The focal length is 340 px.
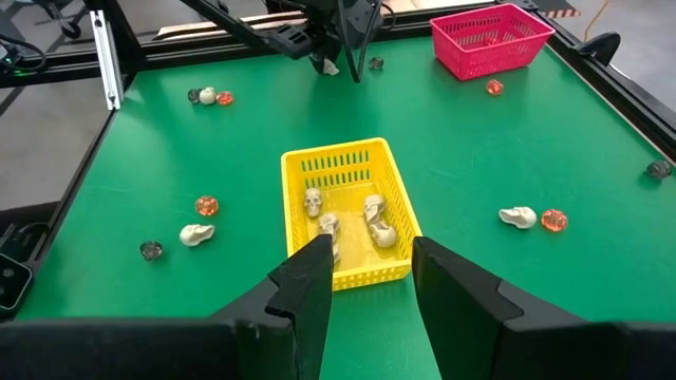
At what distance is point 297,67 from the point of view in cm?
59.7

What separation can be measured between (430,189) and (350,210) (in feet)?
0.32

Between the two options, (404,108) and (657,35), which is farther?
(657,35)

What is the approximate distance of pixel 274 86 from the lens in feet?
1.85

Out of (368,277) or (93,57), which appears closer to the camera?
(368,277)

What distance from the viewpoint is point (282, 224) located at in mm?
379

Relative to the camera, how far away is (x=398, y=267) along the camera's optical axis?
29.6 cm

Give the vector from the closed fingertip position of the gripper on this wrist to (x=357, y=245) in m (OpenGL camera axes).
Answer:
(0.006, -0.036, -0.244)

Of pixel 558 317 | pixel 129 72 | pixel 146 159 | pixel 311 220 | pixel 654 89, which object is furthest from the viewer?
pixel 654 89

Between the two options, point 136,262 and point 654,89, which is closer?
point 136,262

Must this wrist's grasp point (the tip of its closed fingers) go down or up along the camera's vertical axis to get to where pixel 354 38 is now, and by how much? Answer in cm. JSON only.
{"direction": "up", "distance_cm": 21.7}

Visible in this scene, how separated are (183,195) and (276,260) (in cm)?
15.6

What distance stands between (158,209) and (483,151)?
0.40 metres

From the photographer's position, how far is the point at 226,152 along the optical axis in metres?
0.46

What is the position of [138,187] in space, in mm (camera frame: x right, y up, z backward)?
(-255, 6, -430)

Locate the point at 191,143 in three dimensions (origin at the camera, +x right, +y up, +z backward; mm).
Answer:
(-210, 69, -481)

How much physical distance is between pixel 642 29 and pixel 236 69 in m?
3.18

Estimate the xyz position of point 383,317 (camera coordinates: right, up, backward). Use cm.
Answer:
(3.9, -11.4, -31.0)

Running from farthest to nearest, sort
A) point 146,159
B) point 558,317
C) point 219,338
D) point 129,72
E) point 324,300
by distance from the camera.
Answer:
point 129,72
point 146,159
point 324,300
point 558,317
point 219,338

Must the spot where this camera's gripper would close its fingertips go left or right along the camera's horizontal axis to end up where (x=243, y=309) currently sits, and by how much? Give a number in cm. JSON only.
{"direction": "left", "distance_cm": 2.8}

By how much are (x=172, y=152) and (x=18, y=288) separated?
219mm

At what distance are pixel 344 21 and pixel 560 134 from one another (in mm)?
314

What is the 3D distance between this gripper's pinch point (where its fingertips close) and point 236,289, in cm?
26.1

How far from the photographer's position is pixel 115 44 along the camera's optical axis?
59.9cm

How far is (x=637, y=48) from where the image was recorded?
2318mm

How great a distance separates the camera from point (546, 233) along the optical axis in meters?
0.35

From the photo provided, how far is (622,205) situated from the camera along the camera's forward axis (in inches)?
14.61
